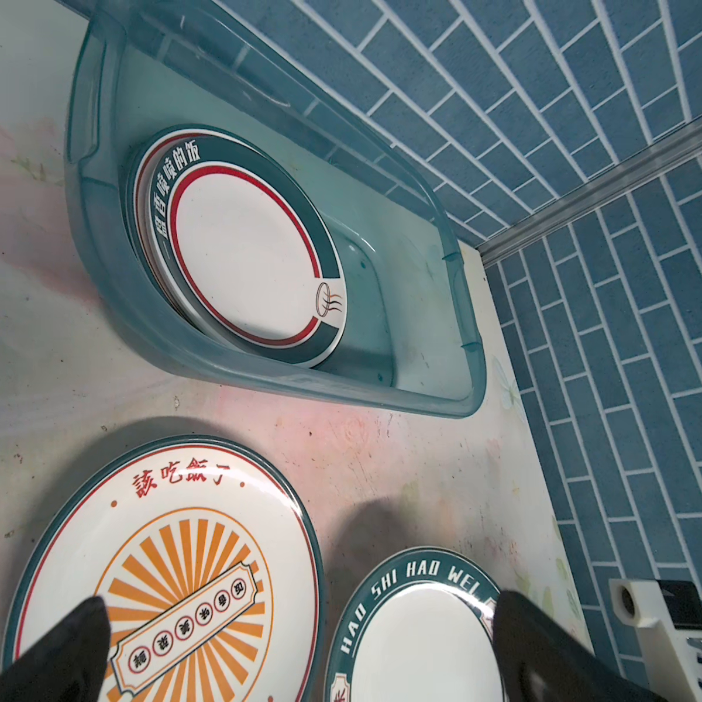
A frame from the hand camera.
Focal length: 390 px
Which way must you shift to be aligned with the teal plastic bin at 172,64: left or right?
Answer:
left
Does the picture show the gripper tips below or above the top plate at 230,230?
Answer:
Below
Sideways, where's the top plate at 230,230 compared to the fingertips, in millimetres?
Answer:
left: 57
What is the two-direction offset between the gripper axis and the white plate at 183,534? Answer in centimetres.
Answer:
left: 7.1, down: 9.9
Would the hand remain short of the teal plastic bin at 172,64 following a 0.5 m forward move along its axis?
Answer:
No
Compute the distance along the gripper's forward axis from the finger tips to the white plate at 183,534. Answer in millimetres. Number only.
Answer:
109
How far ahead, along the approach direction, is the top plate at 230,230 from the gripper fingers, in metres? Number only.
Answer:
0.265
